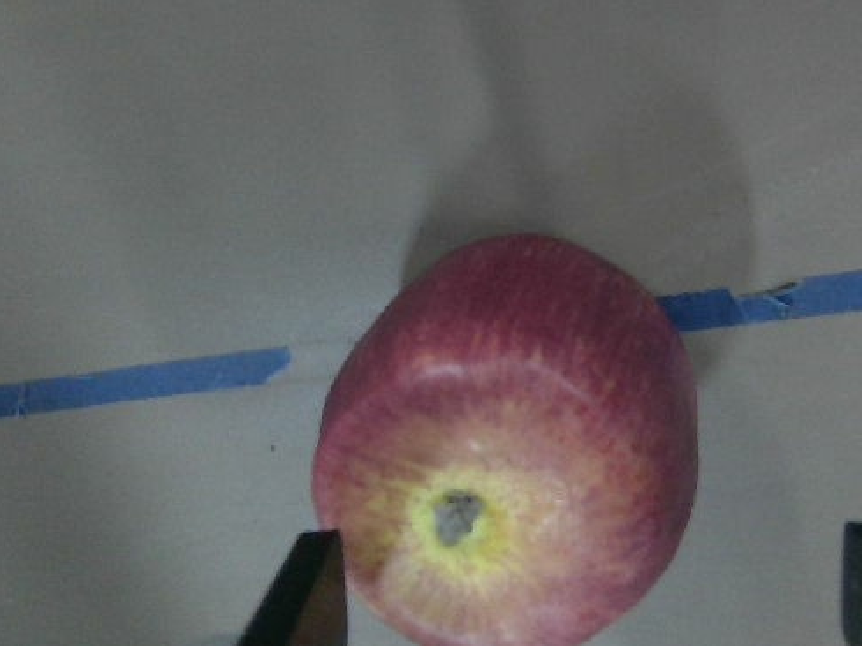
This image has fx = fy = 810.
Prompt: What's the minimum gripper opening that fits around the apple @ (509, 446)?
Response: The apple @ (509, 446): about 68 mm.

